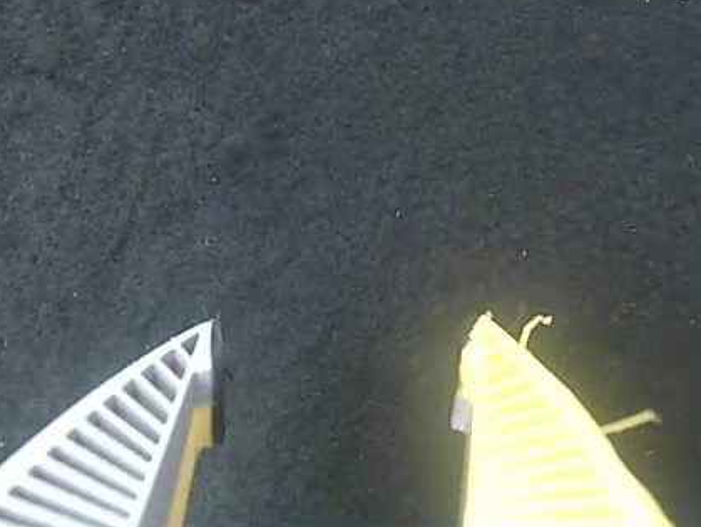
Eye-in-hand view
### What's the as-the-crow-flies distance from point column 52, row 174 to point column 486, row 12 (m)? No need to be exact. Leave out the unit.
0.15

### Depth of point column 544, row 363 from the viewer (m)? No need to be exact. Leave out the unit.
0.20

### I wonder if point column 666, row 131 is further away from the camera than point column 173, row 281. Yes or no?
yes

